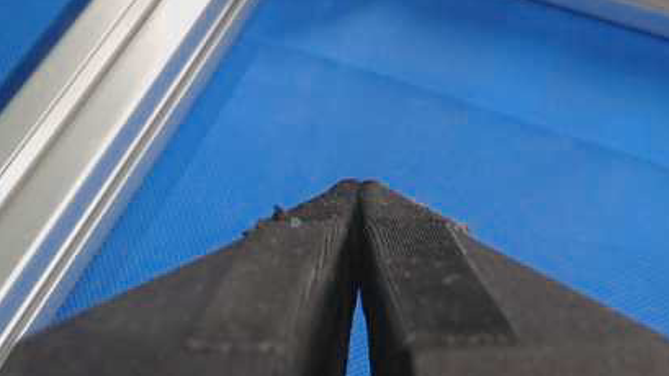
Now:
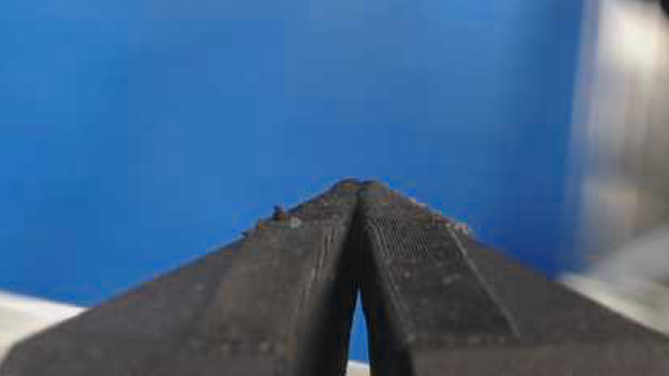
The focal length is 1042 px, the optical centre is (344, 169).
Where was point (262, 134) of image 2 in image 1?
out of view
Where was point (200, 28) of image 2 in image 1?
out of view
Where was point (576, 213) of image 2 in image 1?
out of view
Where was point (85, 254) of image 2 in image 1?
out of view
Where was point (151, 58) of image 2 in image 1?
out of view
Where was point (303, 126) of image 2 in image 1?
out of view
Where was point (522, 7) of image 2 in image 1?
out of view
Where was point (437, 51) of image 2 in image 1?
out of view
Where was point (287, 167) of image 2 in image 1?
out of view
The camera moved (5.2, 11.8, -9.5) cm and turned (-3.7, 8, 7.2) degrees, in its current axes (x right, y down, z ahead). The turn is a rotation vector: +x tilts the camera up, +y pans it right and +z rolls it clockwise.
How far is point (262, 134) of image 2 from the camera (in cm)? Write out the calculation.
Same point in image 1: out of view, so can't triangulate
Estimated depth ≈ 29.2 cm
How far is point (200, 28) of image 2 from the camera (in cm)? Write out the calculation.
Same point in image 1: out of view, so can't triangulate
Estimated depth ≈ 31.3 cm
